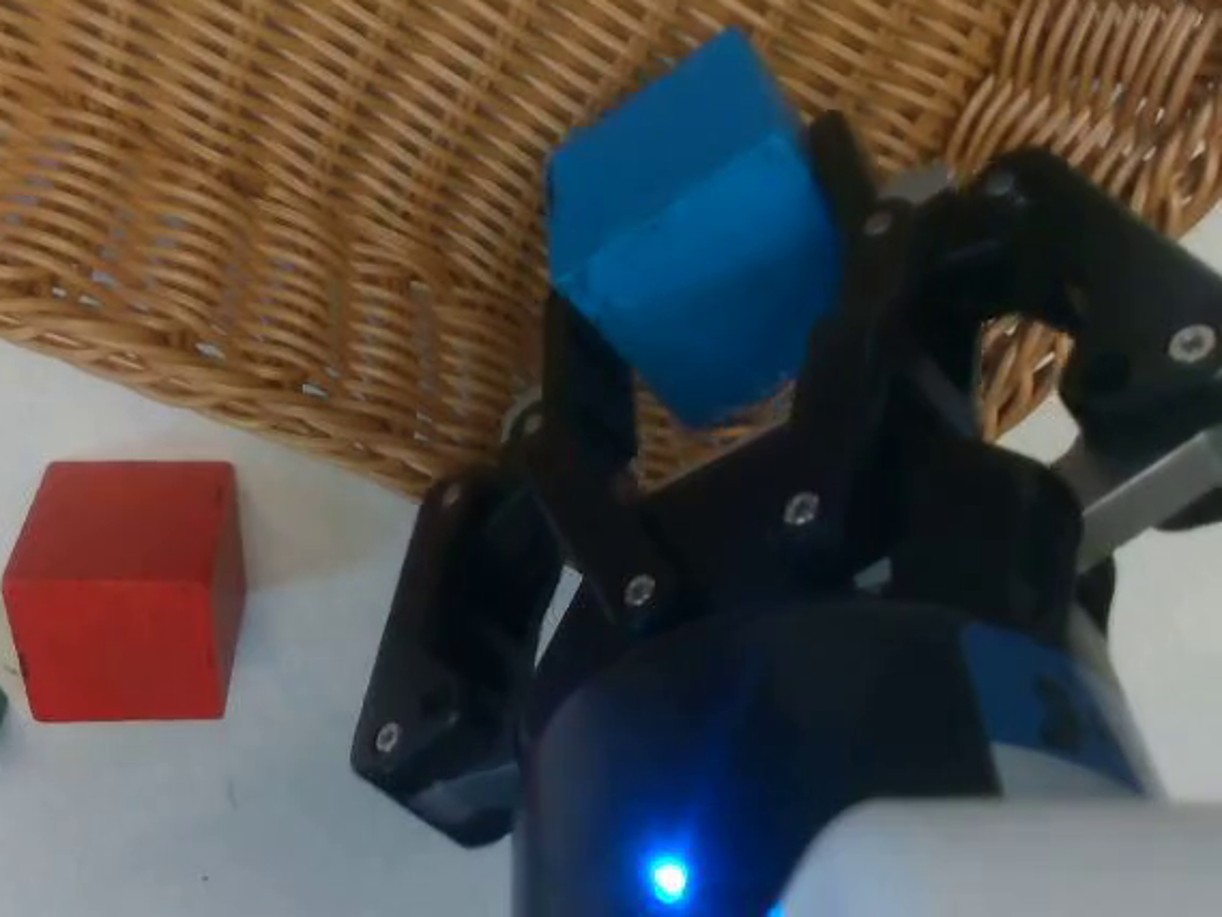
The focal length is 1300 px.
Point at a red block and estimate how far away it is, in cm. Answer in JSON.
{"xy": [127, 561], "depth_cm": 32.5}
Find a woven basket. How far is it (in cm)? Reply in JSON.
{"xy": [198, 142], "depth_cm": 29.5}
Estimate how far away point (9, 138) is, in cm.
28.1
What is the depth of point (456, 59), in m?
0.290
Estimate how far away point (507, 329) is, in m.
0.322
